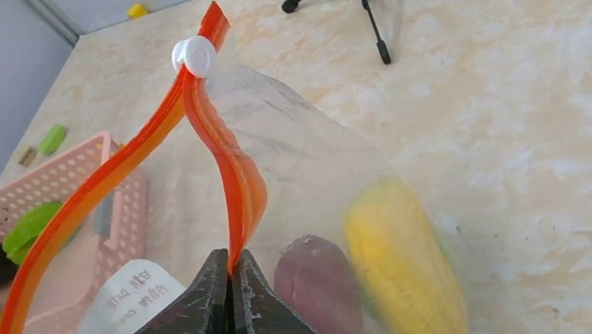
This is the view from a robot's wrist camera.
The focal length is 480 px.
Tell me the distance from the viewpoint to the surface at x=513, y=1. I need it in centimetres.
It's roughly 47.6 cm from the lens.
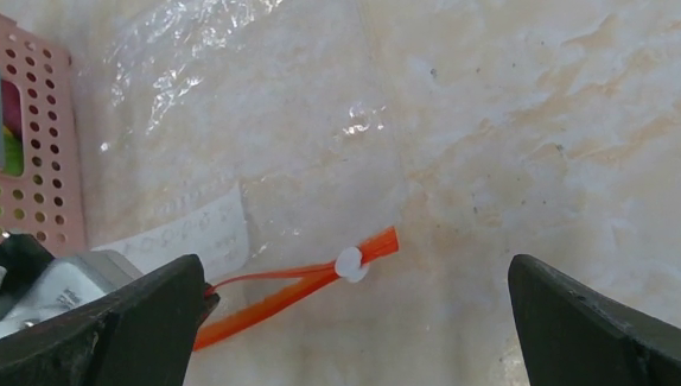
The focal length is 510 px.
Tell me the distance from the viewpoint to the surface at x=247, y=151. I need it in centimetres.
It's roughly 35.0 cm from the lens.
